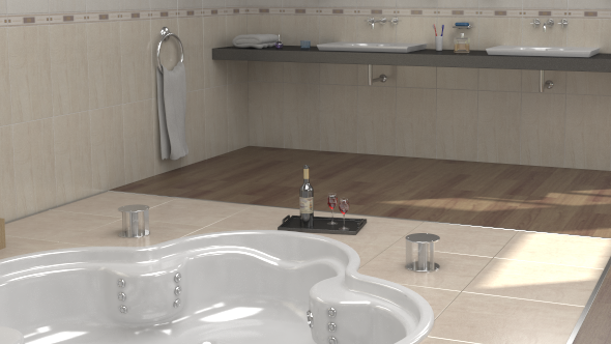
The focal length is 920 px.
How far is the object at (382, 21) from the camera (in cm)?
646.3
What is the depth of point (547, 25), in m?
5.993
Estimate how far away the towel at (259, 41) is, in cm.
666.5
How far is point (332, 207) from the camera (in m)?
4.655
